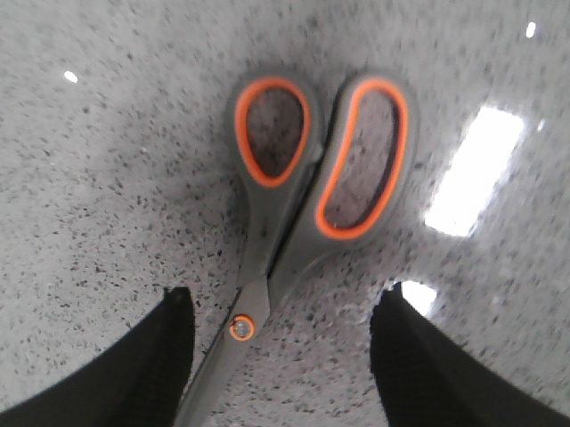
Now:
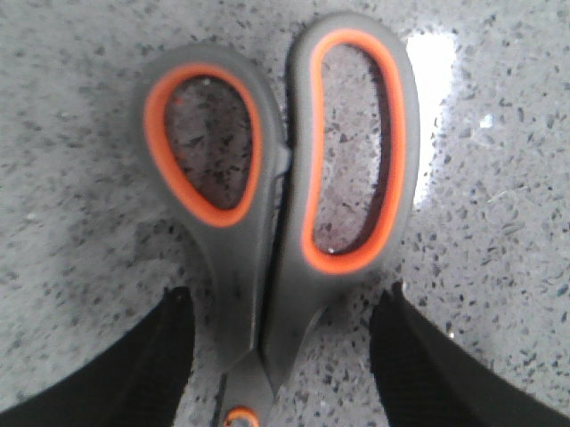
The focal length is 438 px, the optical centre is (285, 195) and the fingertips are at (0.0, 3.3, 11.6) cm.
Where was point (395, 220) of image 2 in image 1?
[383, 212]
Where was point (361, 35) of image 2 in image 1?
[390, 86]
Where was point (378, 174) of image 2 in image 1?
[380, 180]
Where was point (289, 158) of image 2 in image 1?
[322, 154]
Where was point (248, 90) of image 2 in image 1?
[307, 102]
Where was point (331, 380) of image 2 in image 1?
[313, 318]
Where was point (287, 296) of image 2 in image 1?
[295, 244]
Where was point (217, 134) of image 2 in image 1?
[279, 128]
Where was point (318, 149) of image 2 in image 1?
[343, 151]
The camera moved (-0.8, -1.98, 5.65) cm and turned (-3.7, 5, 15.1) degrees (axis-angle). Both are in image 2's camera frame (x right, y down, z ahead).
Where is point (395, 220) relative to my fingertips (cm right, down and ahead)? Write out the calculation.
Same point in image 1: (383, 212)
Lens distortion: small
With the camera's turn undone = (383, 212) rotated by (3.7, -5, -15.1) degrees = (341, 163)
Parallax in y = 163 − 220 = -57 px
Pixels from centre = 163 − 195 = -32 px
Depth = (focal length × move down − pixels from centre × move ahead) / parallax = (438 × (-1.98) − (-32) × 5.65) / (-57) = (-867.24 − (-180.8)) / (-57) = -686.44 / (-57) = 12.0 cm
Right of the camera = (x − centre x) × depth / focal length = (395 − 285) × 12.0 / 438 = 3.0 cm
Down from the camera = (y − centre y) × depth / focal length = (220 − 195) × 12.0 / 438 = 0.7 cm
From the fingertips = (right, down, depth) − fingertips = (3.0, 0.7, 12.0) − (0.0, 3.3, 11.6) = (3.0, -2.6, 0.4) cm
Between the fingers? no
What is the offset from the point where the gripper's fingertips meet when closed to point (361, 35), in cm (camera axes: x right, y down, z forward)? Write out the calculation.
Same point in image 1: (390, 86)
Lens distortion: small
With the camera's turn undone = (390, 86) rotated by (3.7, -5, -15.1) degrees = (317, 39)
Parallax in x = 317 − 361 = -44 px
Pixels from centre = 317 − 285 = 32 px
Depth = (focal length × move right − pixels from centre × move ahead) / parallax = (438 × (-0.8) − 32 × 5.65) / (-44) = (-350.4 − 180.8) / (-44) = -531.2 / (-44) = 12.1 cm
Right of the camera = (x − centre x) × depth / focal length = (361 − 285) × 12.1 / 438 = 2.1 cm
Down from the camera = (y − centre y) × depth / focal length = (35 − 195) × 12.1 / 438 = -4.4 cm
From the fingertips = (right, down, depth) − fingertips = (2.1, -4.4, 12.1) − (0.0, 3.3, 11.6) = (2.1, -7.7, 0.5) cm
Between the fingers? no
